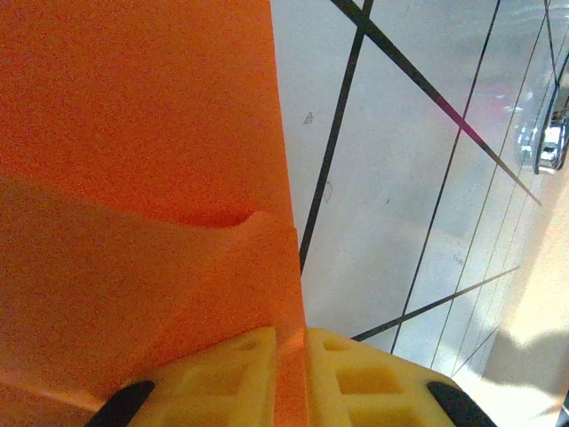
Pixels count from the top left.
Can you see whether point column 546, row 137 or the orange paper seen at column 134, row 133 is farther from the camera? point column 546, row 137
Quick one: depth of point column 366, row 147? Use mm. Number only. 107
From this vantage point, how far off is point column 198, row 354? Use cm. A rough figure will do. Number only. 7
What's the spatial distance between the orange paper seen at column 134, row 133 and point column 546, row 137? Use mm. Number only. 419
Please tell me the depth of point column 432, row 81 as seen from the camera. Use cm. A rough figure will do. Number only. 13
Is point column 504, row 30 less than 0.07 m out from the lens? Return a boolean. False
